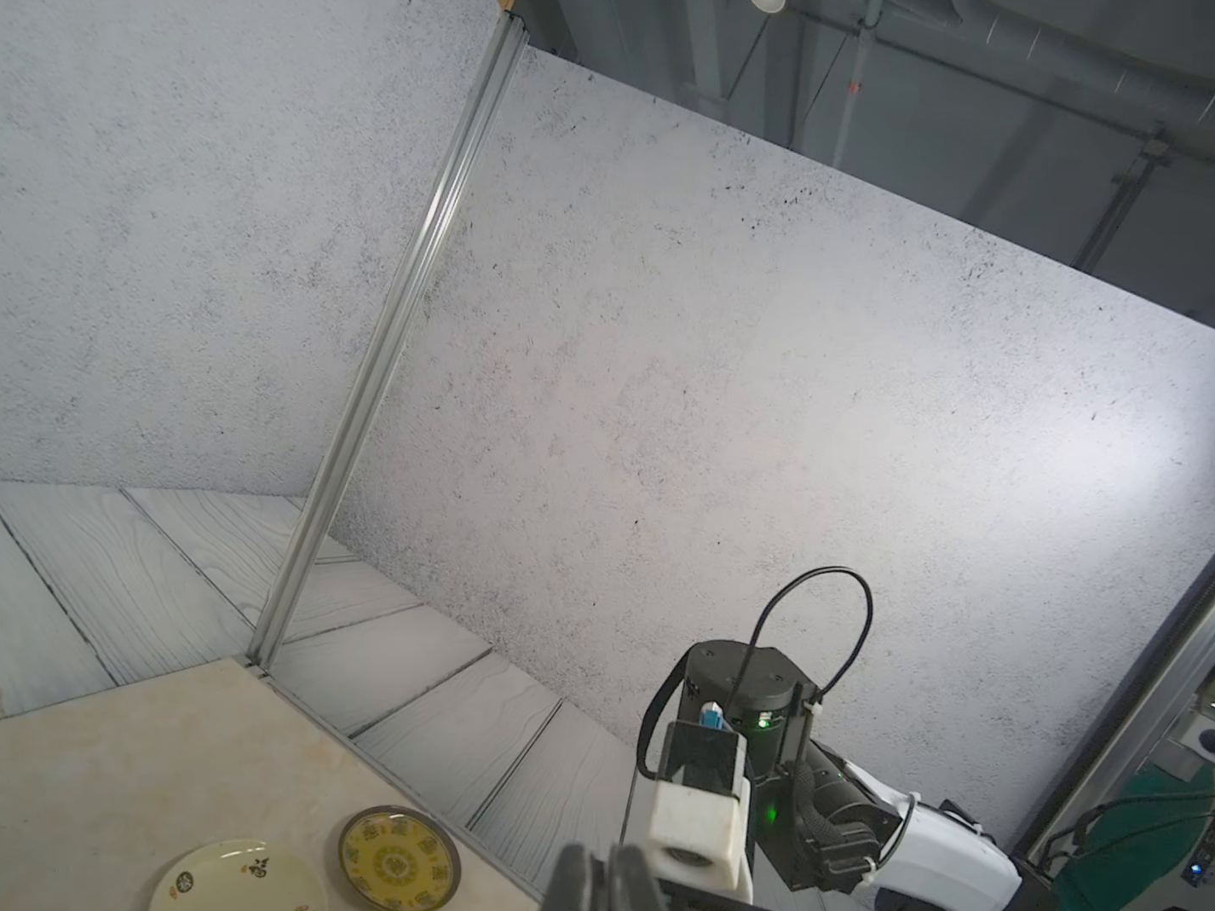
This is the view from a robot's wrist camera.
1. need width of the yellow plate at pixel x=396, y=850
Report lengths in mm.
147 mm
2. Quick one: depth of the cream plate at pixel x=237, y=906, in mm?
545 mm
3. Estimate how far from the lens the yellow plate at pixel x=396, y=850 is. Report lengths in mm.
688 mm
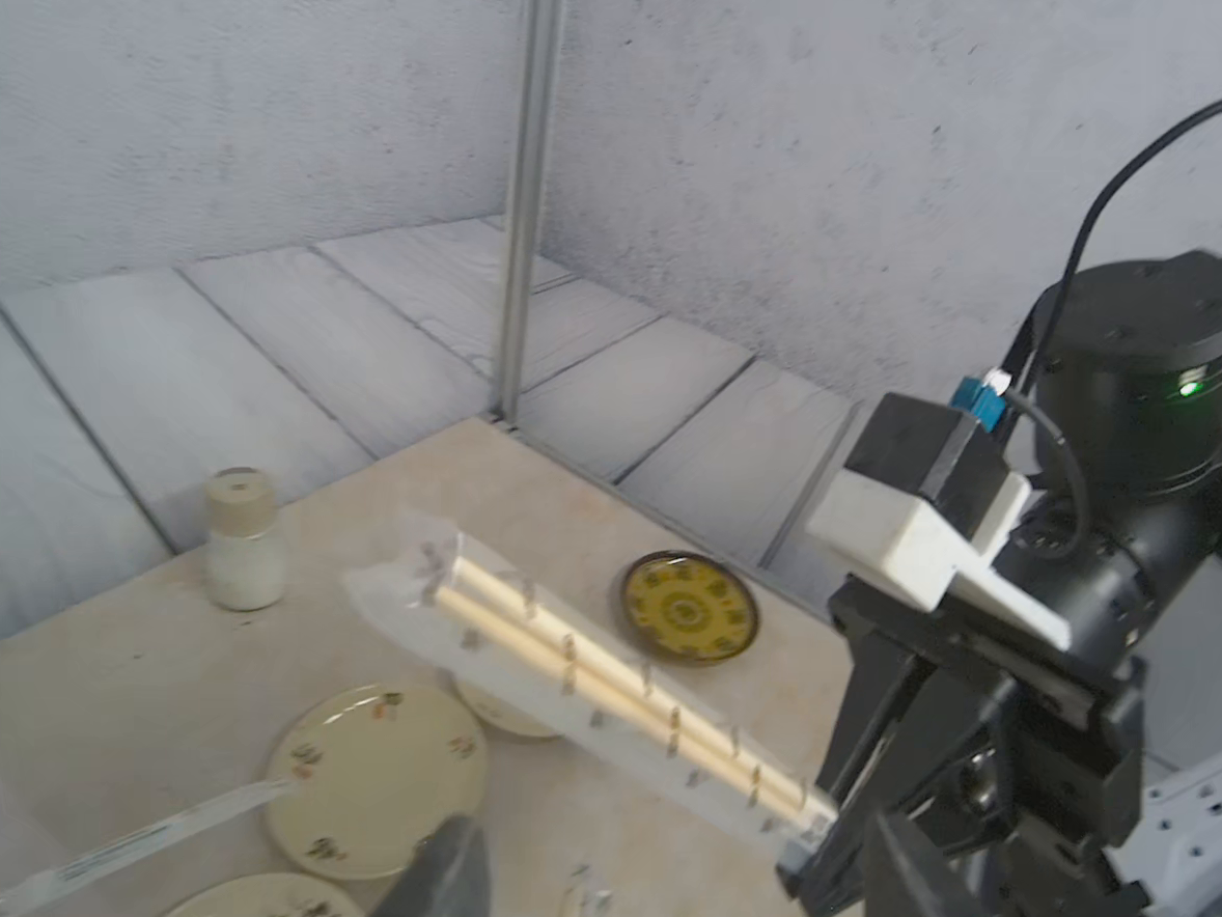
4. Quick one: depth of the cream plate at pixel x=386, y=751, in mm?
534 mm
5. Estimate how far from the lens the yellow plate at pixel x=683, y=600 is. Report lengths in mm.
734 mm
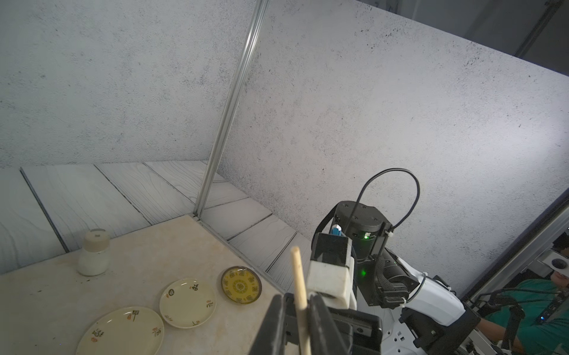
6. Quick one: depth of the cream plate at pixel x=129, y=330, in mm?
467 mm
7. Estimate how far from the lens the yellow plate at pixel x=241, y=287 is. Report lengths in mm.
701 mm
